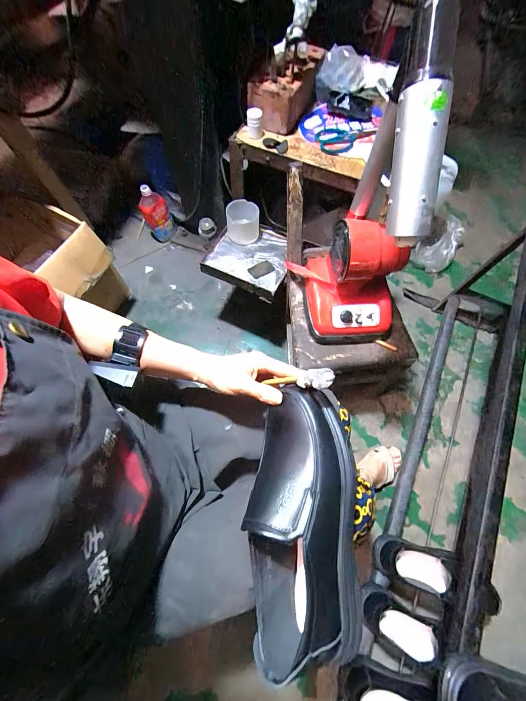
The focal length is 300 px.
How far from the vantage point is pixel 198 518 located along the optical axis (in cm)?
40.8

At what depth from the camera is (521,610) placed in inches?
27.88

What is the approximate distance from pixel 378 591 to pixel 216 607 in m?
0.481

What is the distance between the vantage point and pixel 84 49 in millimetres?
932

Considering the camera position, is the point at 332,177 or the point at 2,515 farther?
the point at 332,177

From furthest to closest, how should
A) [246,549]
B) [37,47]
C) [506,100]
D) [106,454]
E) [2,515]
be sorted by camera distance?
[506,100] > [37,47] > [246,549] > [106,454] > [2,515]

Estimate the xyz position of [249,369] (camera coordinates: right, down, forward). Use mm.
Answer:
(-18, 25, 386)

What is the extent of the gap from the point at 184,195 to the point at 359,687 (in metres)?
1.379

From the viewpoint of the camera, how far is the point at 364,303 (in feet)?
2.128

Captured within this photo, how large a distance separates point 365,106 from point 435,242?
534 mm

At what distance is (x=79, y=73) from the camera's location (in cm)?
101.6

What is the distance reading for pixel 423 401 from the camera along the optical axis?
816 mm

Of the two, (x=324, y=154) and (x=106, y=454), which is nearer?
(x=106, y=454)

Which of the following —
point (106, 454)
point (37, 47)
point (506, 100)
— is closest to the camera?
point (106, 454)

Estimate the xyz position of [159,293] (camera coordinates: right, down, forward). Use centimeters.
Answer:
(-37.6, -20.8, 107.1)

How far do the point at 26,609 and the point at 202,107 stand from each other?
940 millimetres

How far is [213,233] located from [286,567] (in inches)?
38.23

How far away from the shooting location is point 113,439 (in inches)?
11.51

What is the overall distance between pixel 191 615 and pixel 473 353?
1.036 m

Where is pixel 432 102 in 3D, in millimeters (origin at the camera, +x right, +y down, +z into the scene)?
(194, -285, 339)

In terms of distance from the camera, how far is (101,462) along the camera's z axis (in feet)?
0.888

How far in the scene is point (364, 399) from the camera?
928mm

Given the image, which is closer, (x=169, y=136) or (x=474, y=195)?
(x=169, y=136)
